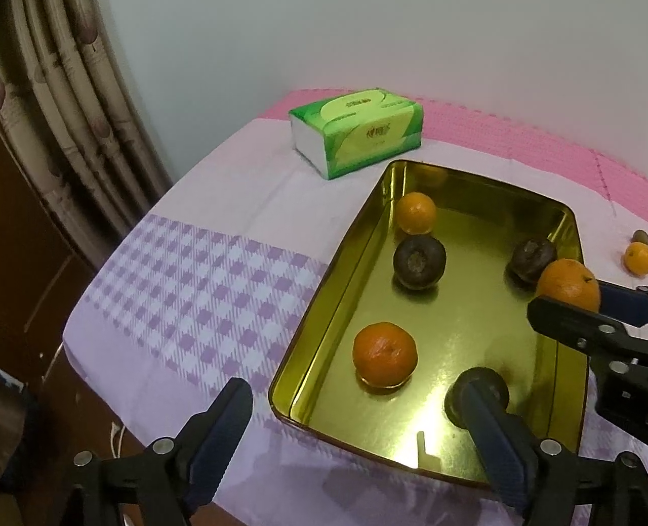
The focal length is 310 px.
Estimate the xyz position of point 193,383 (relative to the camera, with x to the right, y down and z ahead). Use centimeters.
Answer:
(-10.3, 8.9, 21.3)

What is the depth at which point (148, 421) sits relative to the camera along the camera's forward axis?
19.7 centimetres

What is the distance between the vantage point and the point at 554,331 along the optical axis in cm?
11.1

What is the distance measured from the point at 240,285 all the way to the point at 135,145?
949 millimetres

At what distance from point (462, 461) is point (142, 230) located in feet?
1.337

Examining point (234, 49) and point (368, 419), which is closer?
point (368, 419)

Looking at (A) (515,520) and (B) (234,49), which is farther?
(B) (234,49)

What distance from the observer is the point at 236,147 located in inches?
16.99

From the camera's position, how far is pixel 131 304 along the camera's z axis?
0.899 feet

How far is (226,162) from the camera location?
40.7 cm

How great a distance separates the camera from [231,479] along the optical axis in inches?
6.49

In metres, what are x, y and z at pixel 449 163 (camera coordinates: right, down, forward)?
(0.147, -0.124, 0.340)

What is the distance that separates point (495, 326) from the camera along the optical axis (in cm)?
20.3

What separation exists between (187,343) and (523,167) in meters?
0.422

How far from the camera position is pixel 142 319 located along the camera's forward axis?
0.851ft

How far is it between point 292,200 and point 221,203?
8.8 cm

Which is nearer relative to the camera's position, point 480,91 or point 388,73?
point 480,91

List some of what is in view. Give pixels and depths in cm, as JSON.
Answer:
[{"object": "gold metal tray", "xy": [570, 400], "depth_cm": 13.1}, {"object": "green tissue box", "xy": [357, 130], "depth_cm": 30.8}]
